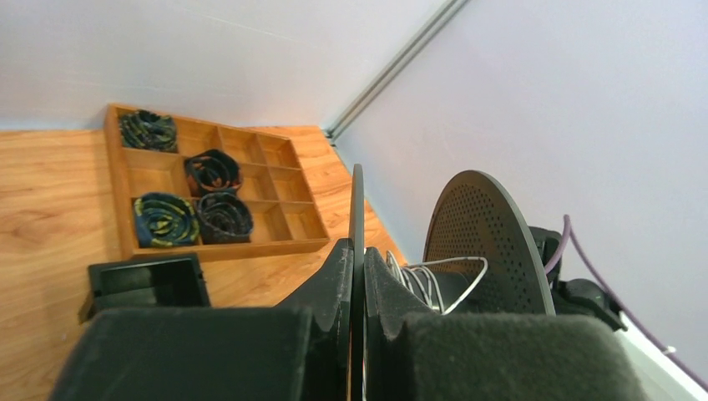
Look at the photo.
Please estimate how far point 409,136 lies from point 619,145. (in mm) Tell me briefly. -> From point 409,136 to point 619,145 it is 458 mm.
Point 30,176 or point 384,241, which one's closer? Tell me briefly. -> Point 384,241 and point 30,176 differ in depth, and the closer of them is point 30,176.
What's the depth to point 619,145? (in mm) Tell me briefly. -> Point 619,145 sits 694 mm from the camera.
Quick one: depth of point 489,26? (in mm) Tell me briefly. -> Measured from the camera, point 489,26 is 792 mm away.
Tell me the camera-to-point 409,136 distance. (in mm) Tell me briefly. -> Along the camera's viewing axis, point 409,136 is 949 mm out.
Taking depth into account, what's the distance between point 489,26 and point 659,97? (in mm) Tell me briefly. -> A straight line from point 489,26 to point 659,97 would be 357 mm long.
